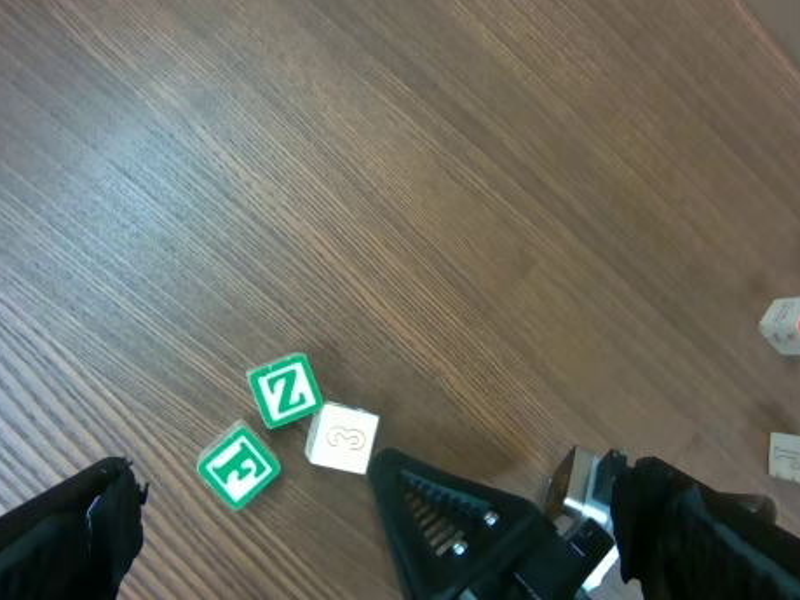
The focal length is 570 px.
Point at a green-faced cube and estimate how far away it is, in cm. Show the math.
Position in the image: (283, 381)
Edge pixels: (257, 400), (315, 379)
Apparent span = √((315 − 257)² + (400 − 379)²) = 62 px
Physical span ≈ 2.9 cm
Distance from the camera = focal length × physical span ÷ apparent span = 570 × 2.9 ÷ 62 = 26.7 cm
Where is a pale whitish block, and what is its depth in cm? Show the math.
Position in the image: (344, 426)
Edge pixels: (311, 430), (372, 444)
Apparent span = √((372 − 311)² + (444 − 430)²) = 63 px
Physical span ≈ 3.2 cm
Distance from the camera = focal length × physical span ÷ apparent span = 570 × 3.2 ÷ 63 = 29.0 cm
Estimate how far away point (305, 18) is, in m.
0.333
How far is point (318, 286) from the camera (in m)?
0.319
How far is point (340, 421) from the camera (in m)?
0.284
